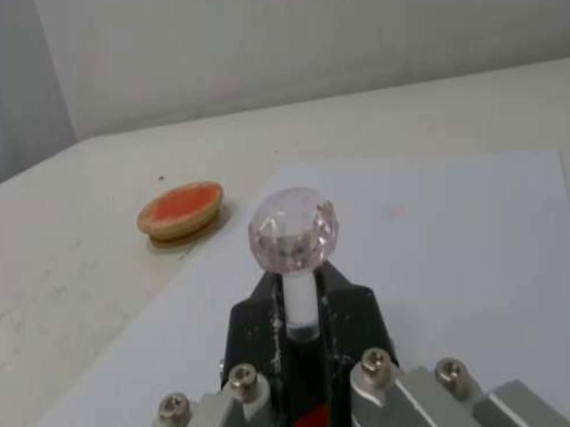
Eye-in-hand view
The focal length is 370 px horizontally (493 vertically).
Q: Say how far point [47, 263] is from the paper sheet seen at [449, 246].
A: 26.7 cm
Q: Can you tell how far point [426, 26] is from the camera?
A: 41.7 cm
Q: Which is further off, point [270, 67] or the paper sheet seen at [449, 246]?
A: Point [270, 67]
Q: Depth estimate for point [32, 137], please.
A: 75.5 cm
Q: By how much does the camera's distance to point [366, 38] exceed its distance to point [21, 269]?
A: 17.7 cm
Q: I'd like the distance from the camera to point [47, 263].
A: 26.6 cm
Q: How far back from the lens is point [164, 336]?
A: 17.3 cm
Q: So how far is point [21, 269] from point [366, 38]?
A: 38.7 cm
